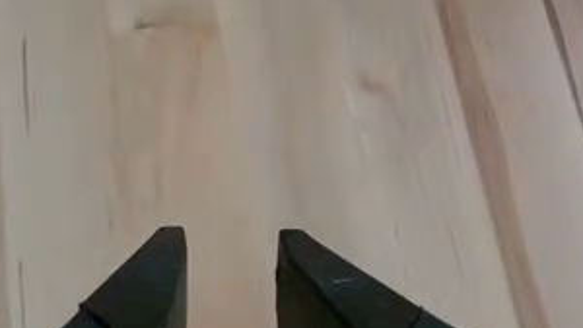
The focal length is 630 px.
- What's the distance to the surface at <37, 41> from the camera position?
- Approximately 23.6 cm.
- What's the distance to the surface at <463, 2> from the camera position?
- Approximately 26.7 cm.
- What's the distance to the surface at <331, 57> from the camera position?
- Approximately 25.2 cm.
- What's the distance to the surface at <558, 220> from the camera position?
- Approximately 24.9 cm.
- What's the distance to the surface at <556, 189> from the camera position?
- Approximately 25.1 cm.
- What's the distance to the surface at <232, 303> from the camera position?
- Approximately 22.2 cm.
